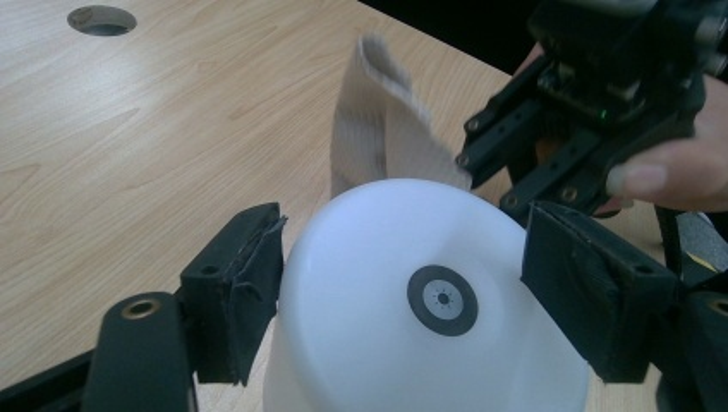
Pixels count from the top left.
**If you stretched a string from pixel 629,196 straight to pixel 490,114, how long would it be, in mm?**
It's about 73 millimetres.

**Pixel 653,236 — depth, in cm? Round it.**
32 centimetres.

